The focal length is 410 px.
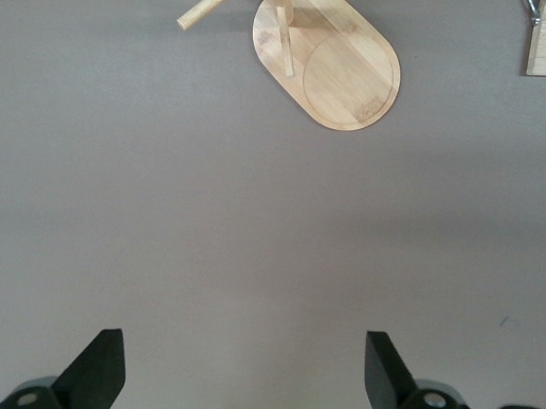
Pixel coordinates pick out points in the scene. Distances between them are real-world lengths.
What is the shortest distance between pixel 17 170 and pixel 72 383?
607 millimetres

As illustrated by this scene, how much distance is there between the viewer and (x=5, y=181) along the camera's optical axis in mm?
621

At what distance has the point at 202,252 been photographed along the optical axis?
627 mm

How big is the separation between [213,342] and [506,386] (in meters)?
0.469

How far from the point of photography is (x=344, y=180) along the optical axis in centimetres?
58.8

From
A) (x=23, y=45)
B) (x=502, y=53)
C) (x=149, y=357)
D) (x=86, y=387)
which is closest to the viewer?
(x=86, y=387)

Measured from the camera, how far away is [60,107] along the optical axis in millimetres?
589

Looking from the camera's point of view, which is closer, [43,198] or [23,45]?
[23,45]

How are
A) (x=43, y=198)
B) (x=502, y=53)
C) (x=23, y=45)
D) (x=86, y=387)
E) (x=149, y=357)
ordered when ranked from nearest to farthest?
(x=86, y=387) < (x=502, y=53) < (x=23, y=45) < (x=43, y=198) < (x=149, y=357)

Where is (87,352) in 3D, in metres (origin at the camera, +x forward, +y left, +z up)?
(0.133, 0.061, -0.048)

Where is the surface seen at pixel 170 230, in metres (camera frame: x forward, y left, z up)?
(0.623, 0.155, -0.040)

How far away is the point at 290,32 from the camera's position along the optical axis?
538mm

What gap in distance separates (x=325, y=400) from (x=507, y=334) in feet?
0.991

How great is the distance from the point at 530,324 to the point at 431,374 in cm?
16.7

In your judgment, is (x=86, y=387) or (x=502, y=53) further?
(x=502, y=53)

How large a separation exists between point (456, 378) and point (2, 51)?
2.764 feet

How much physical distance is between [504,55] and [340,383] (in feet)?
1.770

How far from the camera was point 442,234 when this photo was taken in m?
0.598

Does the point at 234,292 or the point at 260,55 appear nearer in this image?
the point at 260,55

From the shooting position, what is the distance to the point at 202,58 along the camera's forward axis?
56.2 centimetres

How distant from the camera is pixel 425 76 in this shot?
0.549 meters

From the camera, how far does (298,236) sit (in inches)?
24.10

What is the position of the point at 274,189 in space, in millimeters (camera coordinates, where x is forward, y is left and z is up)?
(598, -2, 22)
